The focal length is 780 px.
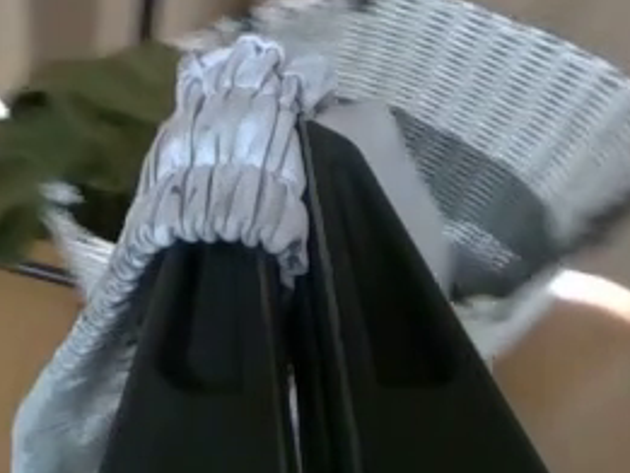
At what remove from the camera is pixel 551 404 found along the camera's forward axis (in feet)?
3.604

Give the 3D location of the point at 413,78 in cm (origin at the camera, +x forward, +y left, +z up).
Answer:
(82.0, -10.1, 16.5)

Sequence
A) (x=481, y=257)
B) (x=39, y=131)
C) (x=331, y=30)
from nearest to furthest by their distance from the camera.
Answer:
(x=39, y=131), (x=331, y=30), (x=481, y=257)

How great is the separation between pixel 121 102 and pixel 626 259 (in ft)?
2.925

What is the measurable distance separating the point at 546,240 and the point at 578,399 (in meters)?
0.370

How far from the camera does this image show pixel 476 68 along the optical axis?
0.799 m

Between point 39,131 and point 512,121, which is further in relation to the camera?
point 512,121

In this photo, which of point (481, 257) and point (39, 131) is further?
point (481, 257)

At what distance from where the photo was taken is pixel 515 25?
2.497ft

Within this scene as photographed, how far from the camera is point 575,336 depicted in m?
1.169

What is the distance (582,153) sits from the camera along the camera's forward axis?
0.806m

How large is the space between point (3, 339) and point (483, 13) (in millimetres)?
653

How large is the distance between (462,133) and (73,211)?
1.593 ft

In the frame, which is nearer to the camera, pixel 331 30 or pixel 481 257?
pixel 331 30

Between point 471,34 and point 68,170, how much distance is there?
1.465ft

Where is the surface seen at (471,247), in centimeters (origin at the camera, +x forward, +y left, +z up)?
(92.0, -17.5, -1.0)

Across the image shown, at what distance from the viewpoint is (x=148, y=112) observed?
1.744ft

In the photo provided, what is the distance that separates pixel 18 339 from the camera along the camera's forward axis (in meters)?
0.920

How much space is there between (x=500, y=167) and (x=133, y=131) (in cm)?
47.4

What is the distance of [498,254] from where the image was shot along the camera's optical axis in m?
0.898

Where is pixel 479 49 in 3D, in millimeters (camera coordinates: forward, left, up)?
(783, -160, 185)

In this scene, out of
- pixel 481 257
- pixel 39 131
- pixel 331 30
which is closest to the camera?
pixel 39 131

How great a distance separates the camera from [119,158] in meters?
0.507
